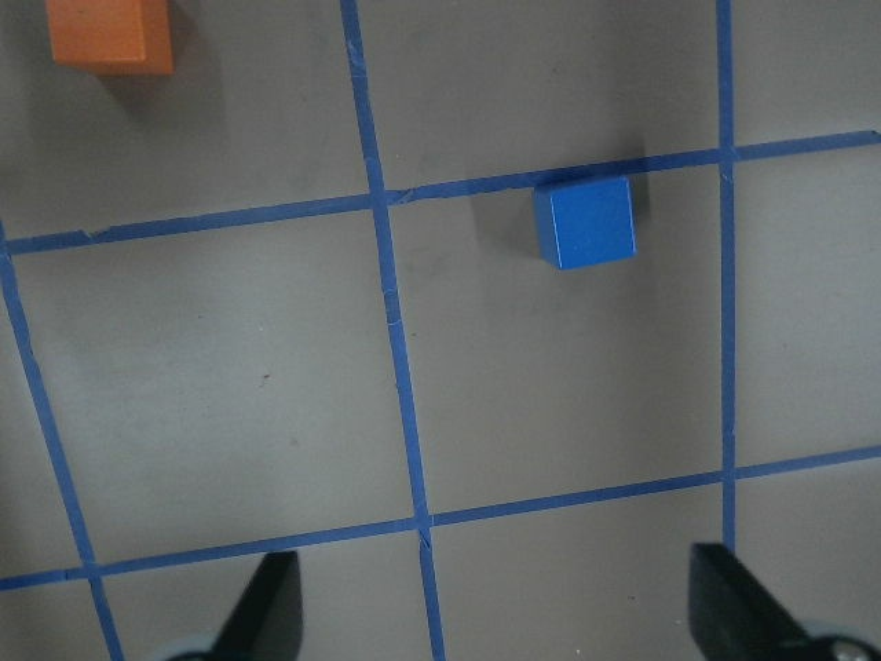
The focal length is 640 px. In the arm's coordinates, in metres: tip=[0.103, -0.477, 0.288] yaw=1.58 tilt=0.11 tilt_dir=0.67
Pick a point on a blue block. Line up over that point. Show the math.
Blue block: pixel (582, 216)
Going straight down, the gripper lands at: (434, 341)
Gap right in the image ≈ 0.090 m
Gap up in the image ≈ 0.084 m
Image right, in the arm's axes = (cos(yaw), sin(yaw)) = (cos(1.58), sin(1.58)) = (-0.009, 1.000)
Image up, in the arm's axes = (-sin(yaw), cos(yaw)) = (-1.000, -0.009)
Move = gap right · image right + gap up · image up = 0.090 · (-0.009, 1.000) + 0.084 · (-1.000, -0.009) = (-0.085, 0.089) m
New position = tip + move = (0.103, -0.477) + (-0.085, 0.089) = (0.018, -0.388) m
Distance to move = √((-0.085)² + 0.089²) = 0.123 m
Already lined up (within 0.02 m)? 0.123 ≥ 0.02, so no
